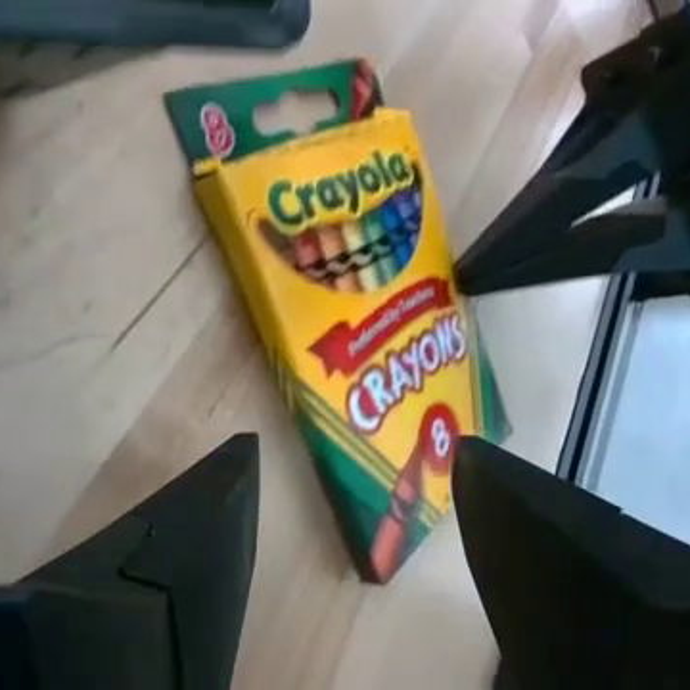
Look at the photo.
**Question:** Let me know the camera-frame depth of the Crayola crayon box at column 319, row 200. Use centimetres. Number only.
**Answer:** 13.7

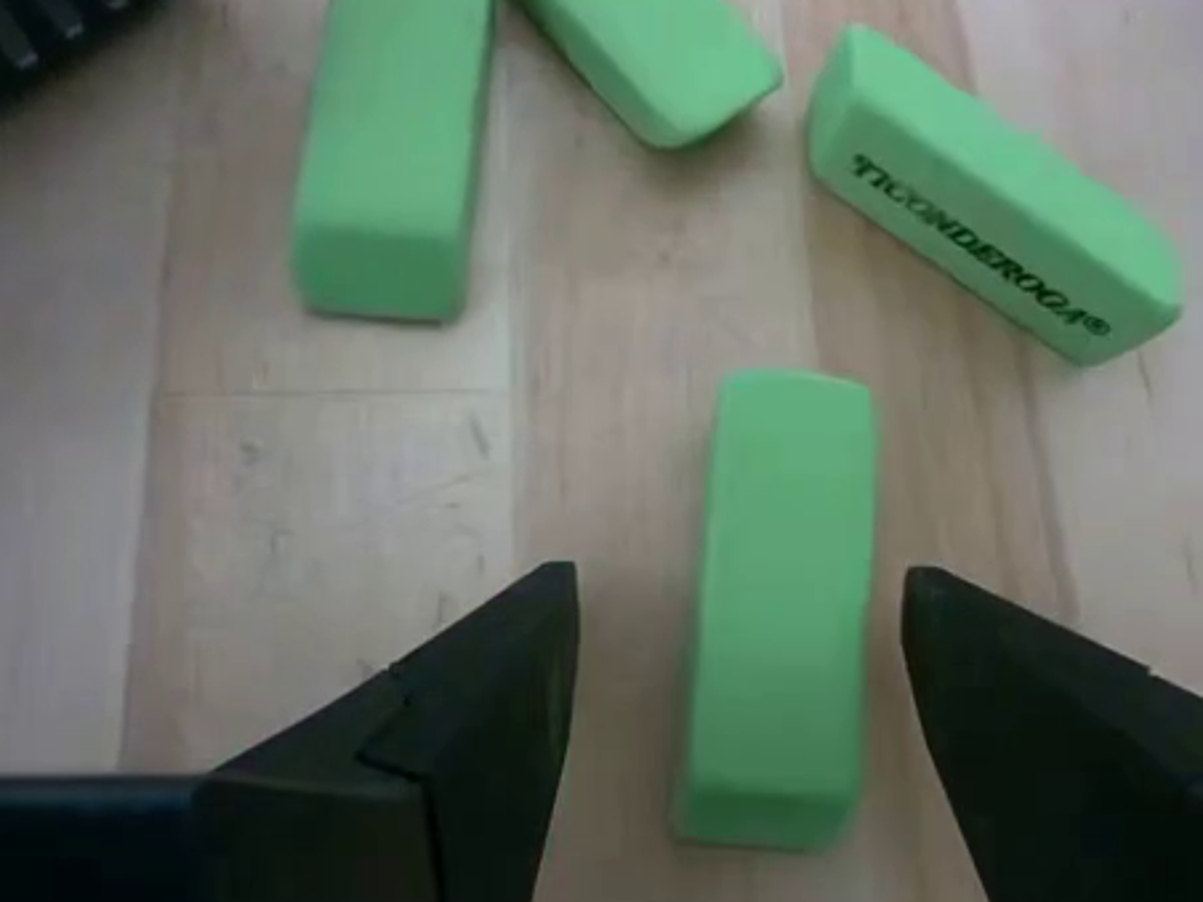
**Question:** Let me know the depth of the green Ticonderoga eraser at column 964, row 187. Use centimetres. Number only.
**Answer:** 11.4

